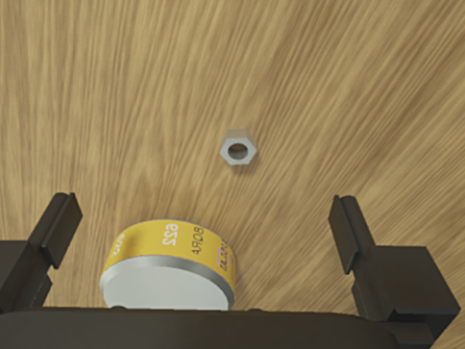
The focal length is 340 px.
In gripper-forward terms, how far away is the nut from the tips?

4.0 cm

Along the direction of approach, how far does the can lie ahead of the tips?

1.0 cm

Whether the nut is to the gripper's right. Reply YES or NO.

YES

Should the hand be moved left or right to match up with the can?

Left

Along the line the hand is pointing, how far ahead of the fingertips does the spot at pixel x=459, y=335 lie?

4.0 cm

